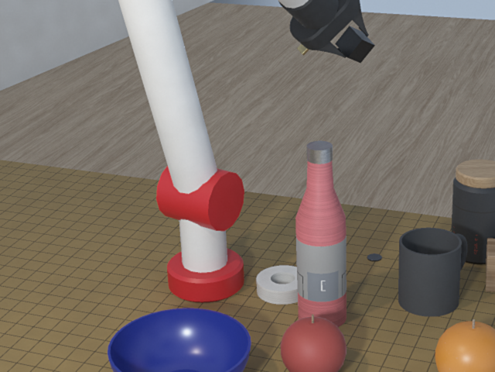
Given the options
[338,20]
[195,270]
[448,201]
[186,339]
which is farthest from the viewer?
[448,201]

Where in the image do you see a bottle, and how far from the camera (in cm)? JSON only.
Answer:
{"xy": [321, 241], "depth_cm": 126.1}

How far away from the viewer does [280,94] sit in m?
4.732

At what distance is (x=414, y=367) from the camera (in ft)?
4.033

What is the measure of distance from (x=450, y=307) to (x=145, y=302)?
0.389m

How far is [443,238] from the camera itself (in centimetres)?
135.9

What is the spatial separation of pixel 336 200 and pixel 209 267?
8.46 inches

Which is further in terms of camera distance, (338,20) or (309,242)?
(338,20)

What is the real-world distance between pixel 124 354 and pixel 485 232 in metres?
0.513

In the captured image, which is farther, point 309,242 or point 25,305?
point 25,305

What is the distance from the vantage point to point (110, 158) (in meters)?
4.140

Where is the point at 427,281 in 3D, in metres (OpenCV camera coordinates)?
(0.220, 0.117, 1.310)

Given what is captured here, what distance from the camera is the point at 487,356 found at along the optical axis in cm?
114.1

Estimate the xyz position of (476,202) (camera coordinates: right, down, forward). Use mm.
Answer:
(299, 22, 1404)

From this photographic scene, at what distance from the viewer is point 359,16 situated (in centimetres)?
156.4

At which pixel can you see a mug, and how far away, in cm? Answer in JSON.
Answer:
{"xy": [429, 273], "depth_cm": 130.5}

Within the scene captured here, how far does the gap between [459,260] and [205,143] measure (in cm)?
34.3

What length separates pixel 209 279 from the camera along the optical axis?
1.370 metres

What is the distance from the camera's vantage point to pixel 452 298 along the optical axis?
52.30 inches
